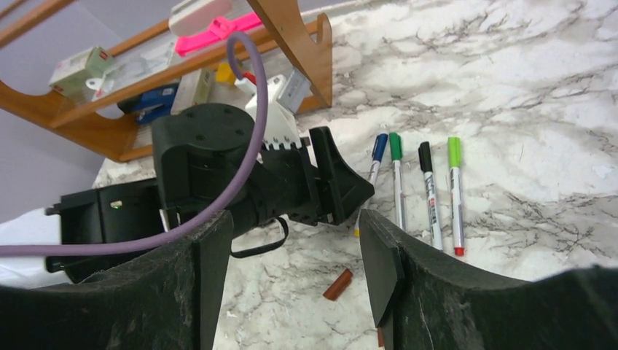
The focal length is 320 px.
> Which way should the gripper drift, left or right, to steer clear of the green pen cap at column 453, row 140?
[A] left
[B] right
[A] left
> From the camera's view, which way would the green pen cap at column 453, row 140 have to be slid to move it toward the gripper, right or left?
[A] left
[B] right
[A] left
